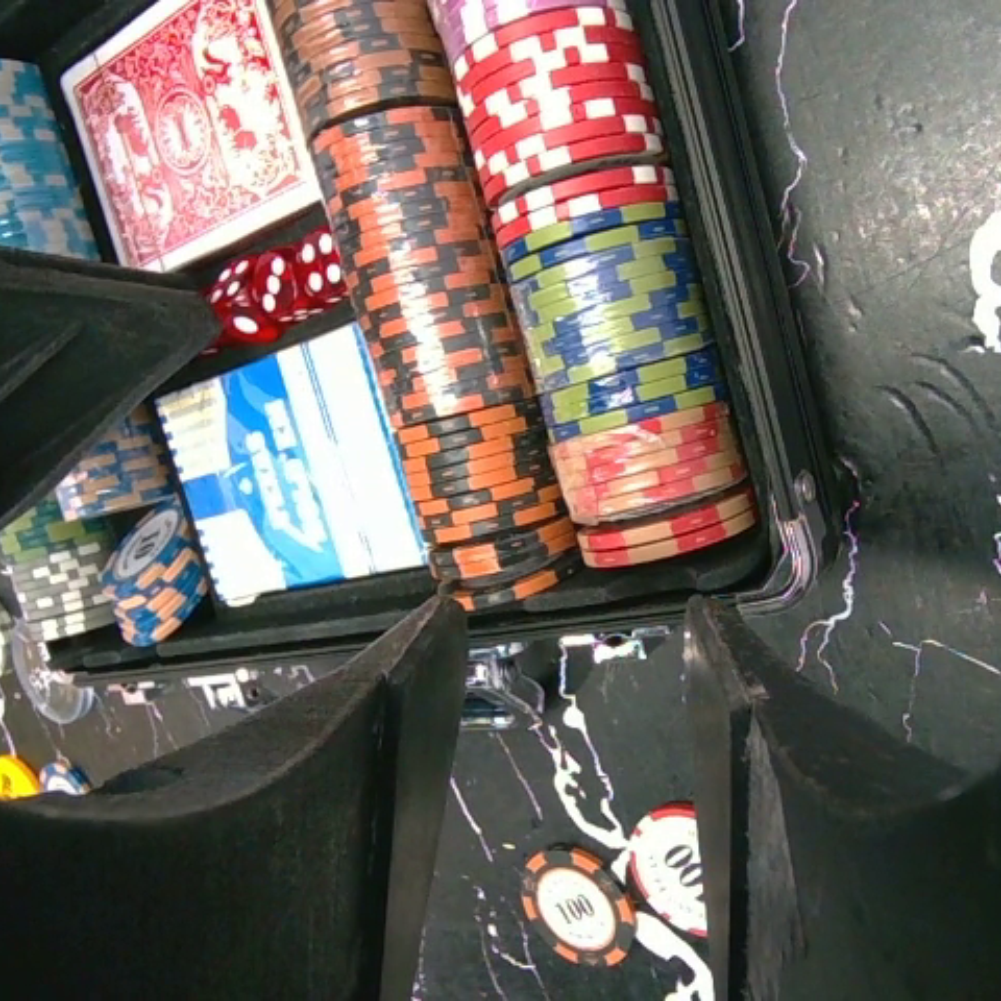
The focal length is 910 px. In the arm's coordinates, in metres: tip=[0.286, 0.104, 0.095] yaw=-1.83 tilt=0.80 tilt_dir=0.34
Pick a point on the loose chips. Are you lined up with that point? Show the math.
Loose chips: pixel (576, 899)
Where the gripper would land if it went straight down: (669, 559)
Gap right in the image ~ -0.053 m
Gap up in the image ~ -0.129 m
Image right, in the arm's axes = (cos(yaw), sin(yaw)) = (cos(-1.83), sin(-1.83)) = (-0.256, -0.967)
Image up, in the arm's axes = (-sin(yaw), cos(yaw)) = (0.967, -0.256)
Move = gap right * image right + gap up * image up = -0.053 * (-0.256, -0.967) + (-0.129) * (0.967, -0.256) = (-0.111, 0.084) m
New position = tip + move = (0.286, 0.104) + (-0.111, 0.084) = (0.175, 0.188) m
Distance to move = sqrt((-0.111)**2 + 0.084**2) = 0.139 m
Lined up (within 0.02 m)? 0.139 >= 0.02, so no
